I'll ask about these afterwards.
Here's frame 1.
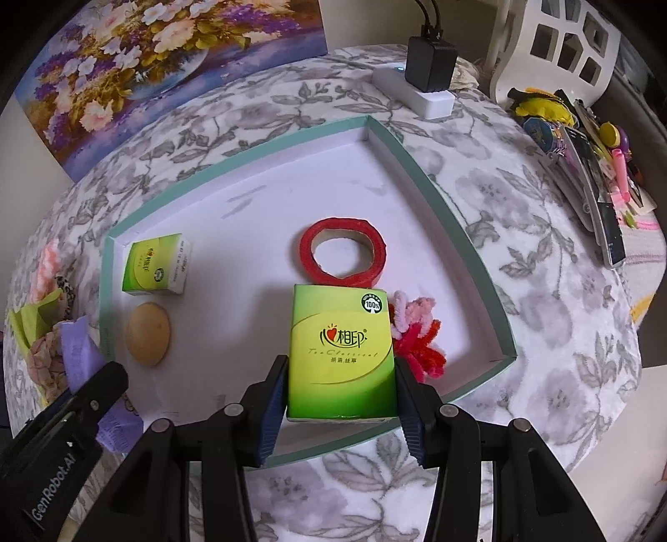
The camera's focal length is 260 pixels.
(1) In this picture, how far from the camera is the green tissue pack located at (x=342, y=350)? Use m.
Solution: 0.104
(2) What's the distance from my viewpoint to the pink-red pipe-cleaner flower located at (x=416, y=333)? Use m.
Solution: 0.139
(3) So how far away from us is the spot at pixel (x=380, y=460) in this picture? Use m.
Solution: 0.136
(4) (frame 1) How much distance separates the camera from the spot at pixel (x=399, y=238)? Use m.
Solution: 0.179
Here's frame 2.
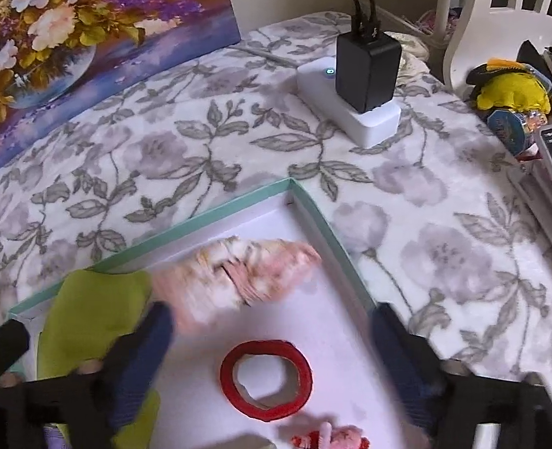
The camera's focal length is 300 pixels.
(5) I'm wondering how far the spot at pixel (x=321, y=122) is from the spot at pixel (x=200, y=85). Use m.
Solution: 0.164
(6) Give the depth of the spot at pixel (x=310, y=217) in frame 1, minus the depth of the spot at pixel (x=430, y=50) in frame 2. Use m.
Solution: -0.142
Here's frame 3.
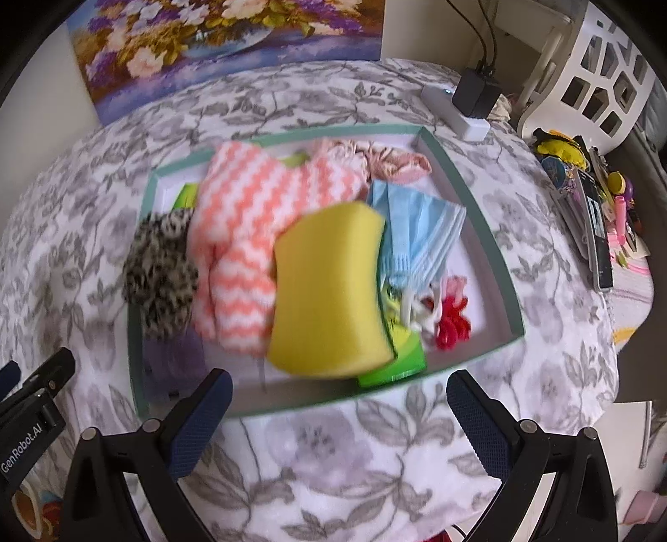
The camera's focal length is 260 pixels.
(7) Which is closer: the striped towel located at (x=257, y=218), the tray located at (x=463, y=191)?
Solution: striped towel
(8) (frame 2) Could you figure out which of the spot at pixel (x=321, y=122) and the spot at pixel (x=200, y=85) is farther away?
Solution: spot at pixel (x=200, y=85)
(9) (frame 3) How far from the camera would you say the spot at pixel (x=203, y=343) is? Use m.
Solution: 0.168
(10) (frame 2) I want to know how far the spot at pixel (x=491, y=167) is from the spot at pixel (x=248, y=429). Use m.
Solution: 0.302
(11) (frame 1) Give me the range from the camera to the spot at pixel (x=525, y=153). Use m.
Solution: 0.210
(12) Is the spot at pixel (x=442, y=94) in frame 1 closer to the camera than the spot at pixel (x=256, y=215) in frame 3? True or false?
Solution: false
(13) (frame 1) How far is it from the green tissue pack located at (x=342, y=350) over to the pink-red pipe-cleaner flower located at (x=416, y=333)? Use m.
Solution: 0.055
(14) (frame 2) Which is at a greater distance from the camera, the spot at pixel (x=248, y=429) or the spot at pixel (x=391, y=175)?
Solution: spot at pixel (x=391, y=175)
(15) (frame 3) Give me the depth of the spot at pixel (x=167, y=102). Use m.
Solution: 0.318
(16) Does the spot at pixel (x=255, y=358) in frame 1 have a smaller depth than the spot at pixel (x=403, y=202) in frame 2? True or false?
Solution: true
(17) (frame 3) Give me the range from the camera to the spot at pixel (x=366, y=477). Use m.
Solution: 0.134
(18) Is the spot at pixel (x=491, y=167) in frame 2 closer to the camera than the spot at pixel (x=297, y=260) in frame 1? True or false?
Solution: false
